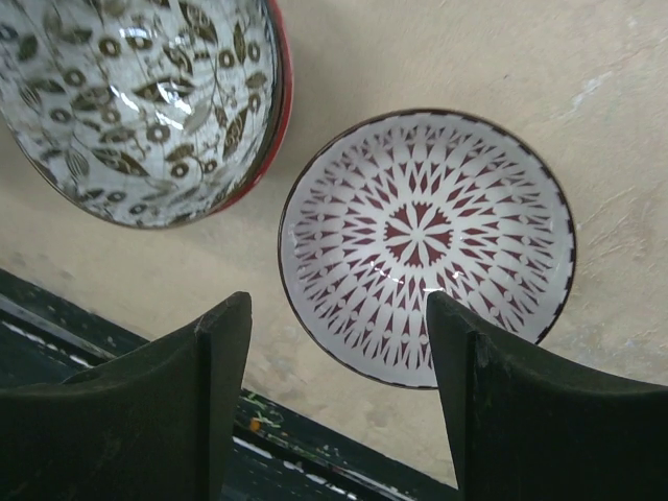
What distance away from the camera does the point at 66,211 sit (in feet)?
0.832

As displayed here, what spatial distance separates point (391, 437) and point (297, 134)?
19.1cm

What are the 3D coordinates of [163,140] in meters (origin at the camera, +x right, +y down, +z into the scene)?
(-0.086, -0.056, 0.196)

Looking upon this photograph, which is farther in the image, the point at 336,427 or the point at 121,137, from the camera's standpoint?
the point at 336,427

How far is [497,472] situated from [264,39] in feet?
0.540

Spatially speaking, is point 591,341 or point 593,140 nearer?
point 593,140

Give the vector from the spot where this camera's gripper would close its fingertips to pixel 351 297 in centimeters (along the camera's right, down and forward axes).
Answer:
(0.6, 0.3, 3.9)

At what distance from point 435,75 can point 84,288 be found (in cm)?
25.2

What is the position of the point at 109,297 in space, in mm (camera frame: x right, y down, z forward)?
(-152, 28, 267)

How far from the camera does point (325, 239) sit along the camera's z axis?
0.598ft

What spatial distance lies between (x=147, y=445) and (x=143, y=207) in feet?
0.408

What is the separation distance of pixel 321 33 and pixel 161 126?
0.090 metres

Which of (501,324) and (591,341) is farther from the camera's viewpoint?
(591,341)

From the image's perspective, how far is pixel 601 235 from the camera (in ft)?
0.657

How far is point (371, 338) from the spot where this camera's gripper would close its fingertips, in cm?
4.1

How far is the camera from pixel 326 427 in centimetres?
26.4

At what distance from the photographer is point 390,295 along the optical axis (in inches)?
7.70

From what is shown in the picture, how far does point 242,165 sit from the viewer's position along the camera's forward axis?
0.512ft

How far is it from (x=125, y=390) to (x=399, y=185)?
0.142 metres

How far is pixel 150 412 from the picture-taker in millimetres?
71

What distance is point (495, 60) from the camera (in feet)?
0.615

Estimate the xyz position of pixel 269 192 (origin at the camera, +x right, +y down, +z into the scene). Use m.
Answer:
(-0.039, -0.035, 0.225)

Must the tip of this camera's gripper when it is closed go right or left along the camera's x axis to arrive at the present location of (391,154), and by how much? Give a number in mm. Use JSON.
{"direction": "right", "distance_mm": 22}

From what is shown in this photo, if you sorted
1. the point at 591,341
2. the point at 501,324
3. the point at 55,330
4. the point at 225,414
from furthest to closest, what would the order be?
the point at 55,330 > the point at 591,341 > the point at 501,324 > the point at 225,414

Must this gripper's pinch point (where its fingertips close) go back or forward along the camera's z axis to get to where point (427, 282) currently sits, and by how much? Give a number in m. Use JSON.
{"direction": "forward", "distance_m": 0.047}

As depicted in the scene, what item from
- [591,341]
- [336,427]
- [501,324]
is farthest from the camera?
[336,427]

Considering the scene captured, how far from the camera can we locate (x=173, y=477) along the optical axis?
0.264 feet
